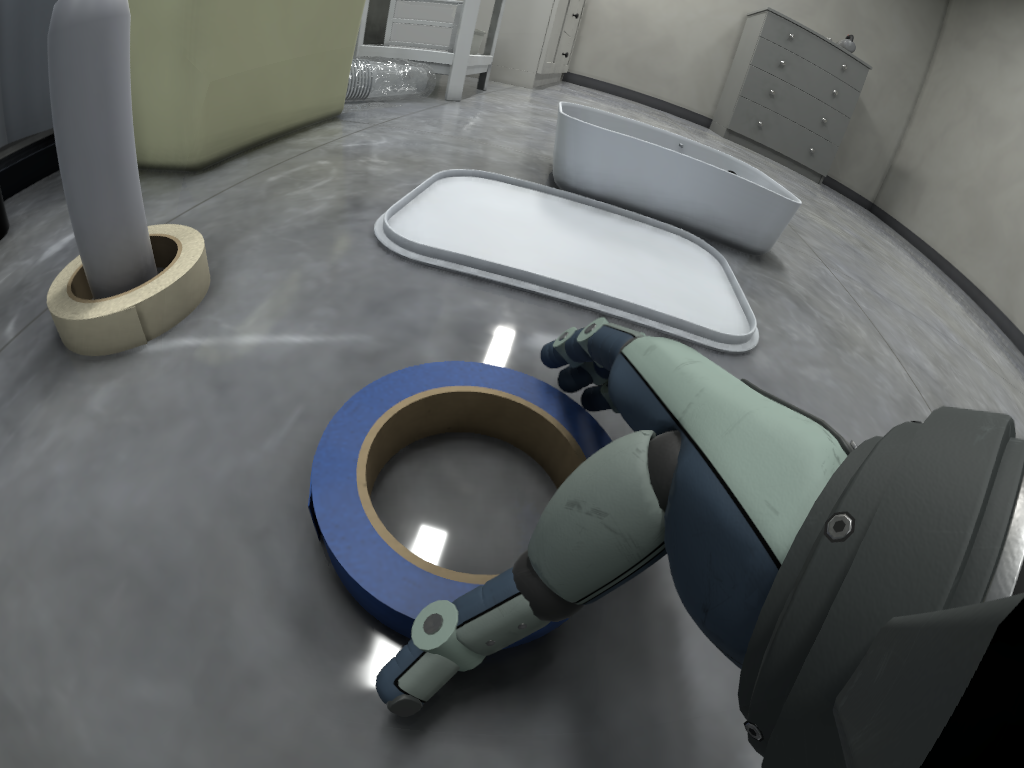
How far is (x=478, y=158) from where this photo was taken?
519mm

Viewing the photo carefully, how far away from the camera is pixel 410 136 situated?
558 millimetres

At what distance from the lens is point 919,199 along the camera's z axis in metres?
2.002

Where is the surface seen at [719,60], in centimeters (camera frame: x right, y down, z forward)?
(142.3, -221.9, 226.8)

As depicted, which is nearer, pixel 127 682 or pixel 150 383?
pixel 127 682

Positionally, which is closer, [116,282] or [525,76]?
[116,282]

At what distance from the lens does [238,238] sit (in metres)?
0.277

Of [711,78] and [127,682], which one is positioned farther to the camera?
[711,78]

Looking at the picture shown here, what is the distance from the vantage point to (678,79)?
2437 mm

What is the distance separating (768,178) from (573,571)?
0.647m

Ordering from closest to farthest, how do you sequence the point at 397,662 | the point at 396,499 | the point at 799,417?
the point at 799,417
the point at 397,662
the point at 396,499

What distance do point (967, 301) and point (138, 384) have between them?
2.641 m

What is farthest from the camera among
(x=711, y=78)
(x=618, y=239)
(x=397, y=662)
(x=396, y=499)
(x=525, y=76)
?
(x=711, y=78)

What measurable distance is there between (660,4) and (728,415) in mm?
3392

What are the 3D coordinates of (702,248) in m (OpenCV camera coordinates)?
(0.204, -0.145, 0.433)

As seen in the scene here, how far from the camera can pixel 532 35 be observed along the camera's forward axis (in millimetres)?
1372

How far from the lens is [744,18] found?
201.1cm

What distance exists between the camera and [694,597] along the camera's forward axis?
0.062m

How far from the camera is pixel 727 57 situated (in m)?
2.237

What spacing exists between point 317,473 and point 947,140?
148.28 inches

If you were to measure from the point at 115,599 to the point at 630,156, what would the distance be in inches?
20.03

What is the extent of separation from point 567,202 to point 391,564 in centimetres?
40.9

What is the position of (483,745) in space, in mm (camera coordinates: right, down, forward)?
(-9, 108, 103)
